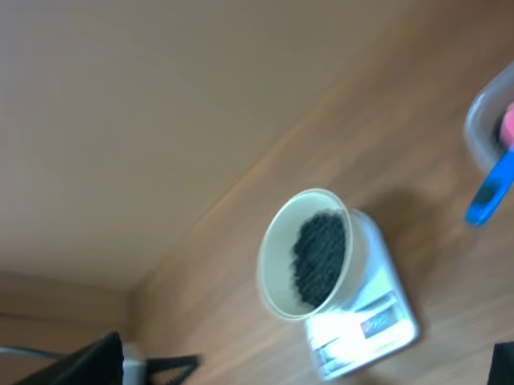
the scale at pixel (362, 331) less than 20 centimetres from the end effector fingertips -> no
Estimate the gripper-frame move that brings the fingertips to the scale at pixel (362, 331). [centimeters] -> right 6.3 / down 27.4 / forward 32.6
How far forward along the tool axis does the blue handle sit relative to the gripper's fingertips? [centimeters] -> 27.1
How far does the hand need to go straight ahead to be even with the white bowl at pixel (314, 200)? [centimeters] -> 42.9
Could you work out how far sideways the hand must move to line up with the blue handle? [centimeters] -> right 17.2
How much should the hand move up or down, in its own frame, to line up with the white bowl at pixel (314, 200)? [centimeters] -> down 13.3
